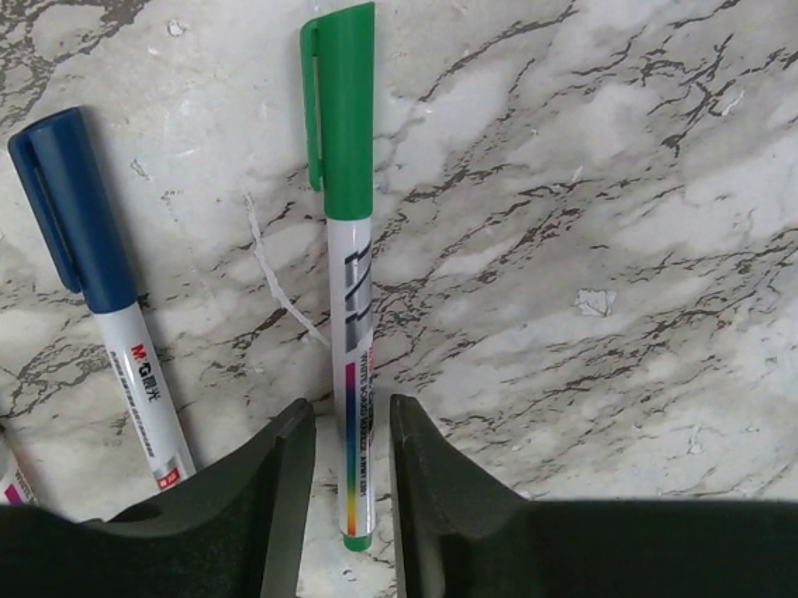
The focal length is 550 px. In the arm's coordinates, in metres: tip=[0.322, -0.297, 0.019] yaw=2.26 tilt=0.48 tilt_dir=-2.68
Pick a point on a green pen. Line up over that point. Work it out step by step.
Green pen: pixel (353, 418)
Where the gripper would land: (350, 408)
Offset right in the picture ≈ 0.001 m
Offset up in the picture ≈ -0.001 m
Picture right, in the arm's axes = (cos(yaw), sin(yaw)) = (cos(2.26), sin(2.26)) = (-0.636, 0.772)
Picture up, in the arm's axes = (-sin(yaw), cos(yaw)) = (-0.772, -0.636)
Move = offset right × picture right + offset up × picture up = 0.001 × (-0.636, 0.772) + (-0.001) × (-0.772, -0.636) = (0.000, 0.001) m
Goal = tip + move = (0.322, -0.297) + (0.000, 0.001) = (0.322, -0.296) m
Length of the move = √(0.000² + 0.001²) = 0.001 m
Lined up already (within 0.02 m)? 0.001 < 0.02, so yes
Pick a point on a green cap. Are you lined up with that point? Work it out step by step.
Green cap: pixel (339, 109)
Where the gripper would land: (350, 408)
Offset right in the picture ≈ -0.001 m
Offset up in the picture ≈ 0.074 m
Picture right, in the arm's axes = (cos(yaw), sin(yaw)) = (cos(2.26), sin(2.26)) = (-0.636, 0.772)
Picture up, in the arm's axes = (-sin(yaw), cos(yaw)) = (-0.772, -0.636)
Move = offset right × picture right + offset up × picture up = -0.001 × (-0.636, 0.772) + 0.074 × (-0.772, -0.636) = (-0.056, -0.048) m
Goal = tip + move = (0.322, -0.297) + (-0.056, -0.048) = (0.266, -0.345) m
Length of the move = √((-0.056)² + (-0.048)²) = 0.074 m
Lined up (within 0.02 m)? 0.074 ≥ 0.02, so no
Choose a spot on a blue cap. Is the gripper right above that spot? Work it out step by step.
Blue cap: pixel (69, 206)
Where the gripper would land: (350, 408)
Offset right in the picture ≈ -0.057 m
Offset up in the picture ≈ 0.056 m
Picture right, in the arm's axes = (cos(yaw), sin(yaw)) = (cos(2.26), sin(2.26)) = (-0.636, 0.772)
Picture up, in the arm's axes = (-sin(yaw), cos(yaw)) = (-0.772, -0.636)
Move = offset right × picture right + offset up × picture up = -0.057 × (-0.636, 0.772) + 0.056 × (-0.772, -0.636) = (-0.007, -0.080) m
Goal = tip + move = (0.322, -0.297) + (-0.007, -0.080) = (0.315, -0.377) m
Length of the move = √((-0.007)² + (-0.080)²) = 0.080 m
Lined up (within 0.02 m)? 0.080 ≥ 0.02, so no
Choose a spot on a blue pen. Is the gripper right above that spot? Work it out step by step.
Blue pen: pixel (148, 403)
Where the gripper would land: (350, 408)
Offset right in the picture ≈ -0.050 m
Offset up in the picture ≈ 0.009 m
Picture right, in the arm's axes = (cos(yaw), sin(yaw)) = (cos(2.26), sin(2.26)) = (-0.636, 0.772)
Picture up, in the arm's axes = (-sin(yaw), cos(yaw)) = (-0.772, -0.636)
Move = offset right × picture right + offset up × picture up = -0.050 × (-0.636, 0.772) + 0.009 × (-0.772, -0.636) = (0.025, -0.044) m
Goal = tip + move = (0.322, -0.297) + (0.025, -0.044) = (0.347, -0.341) m
Length of the move = √(0.025² + (-0.044)²) = 0.051 m
Lined up (within 0.02 m)? 0.051 ≥ 0.02, so no
